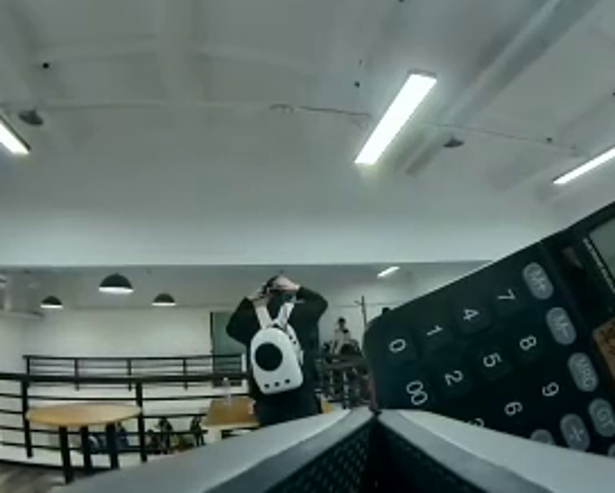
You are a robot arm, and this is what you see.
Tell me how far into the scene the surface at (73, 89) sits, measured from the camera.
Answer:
Estimated at 286.5cm.
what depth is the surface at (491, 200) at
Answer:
About 448.8cm from the camera.
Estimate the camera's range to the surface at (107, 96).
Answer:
Roughly 302.6cm.
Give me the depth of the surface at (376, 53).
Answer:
Estimated at 260.6cm.
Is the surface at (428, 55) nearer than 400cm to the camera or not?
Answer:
Yes.
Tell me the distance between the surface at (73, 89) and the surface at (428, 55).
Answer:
329.1cm
